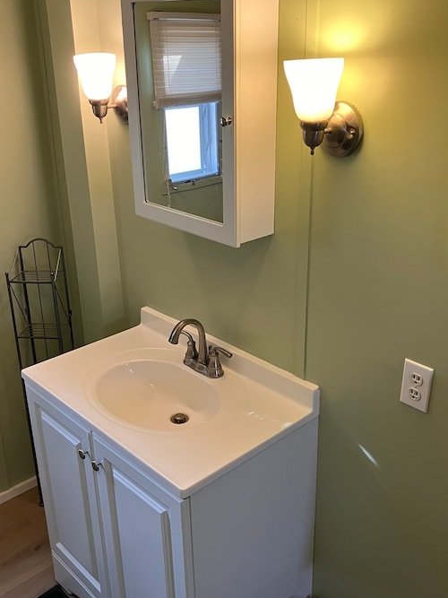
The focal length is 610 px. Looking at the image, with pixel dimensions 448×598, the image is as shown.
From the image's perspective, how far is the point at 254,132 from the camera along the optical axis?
4.93 feet

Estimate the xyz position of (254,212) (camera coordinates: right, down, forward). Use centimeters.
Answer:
(8, -23, 158)

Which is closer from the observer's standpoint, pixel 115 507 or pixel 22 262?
pixel 115 507

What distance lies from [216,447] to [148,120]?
944 mm

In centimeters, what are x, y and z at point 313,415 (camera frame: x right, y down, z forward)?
(25, 32, 168)

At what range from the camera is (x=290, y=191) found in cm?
157

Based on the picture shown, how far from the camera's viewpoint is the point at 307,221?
1549mm

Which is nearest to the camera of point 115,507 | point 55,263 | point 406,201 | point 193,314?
point 406,201

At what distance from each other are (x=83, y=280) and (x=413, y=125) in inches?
56.7

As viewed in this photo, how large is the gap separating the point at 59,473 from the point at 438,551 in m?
1.14

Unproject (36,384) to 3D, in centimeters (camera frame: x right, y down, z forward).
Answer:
(-58, 26, 187)

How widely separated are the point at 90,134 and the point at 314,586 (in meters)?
1.64

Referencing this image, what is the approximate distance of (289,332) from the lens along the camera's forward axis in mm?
1706

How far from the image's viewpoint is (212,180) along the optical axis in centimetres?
160

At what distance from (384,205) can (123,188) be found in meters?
1.06

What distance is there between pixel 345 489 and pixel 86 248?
1.24 metres

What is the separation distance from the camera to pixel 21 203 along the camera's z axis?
231cm

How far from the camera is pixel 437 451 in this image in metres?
1.45

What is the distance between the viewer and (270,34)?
4.76 feet

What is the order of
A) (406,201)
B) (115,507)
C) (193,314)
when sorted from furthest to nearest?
(193,314)
(115,507)
(406,201)

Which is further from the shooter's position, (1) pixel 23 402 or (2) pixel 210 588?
(1) pixel 23 402

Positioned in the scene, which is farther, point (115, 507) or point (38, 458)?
point (38, 458)

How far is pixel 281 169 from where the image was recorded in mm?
1570
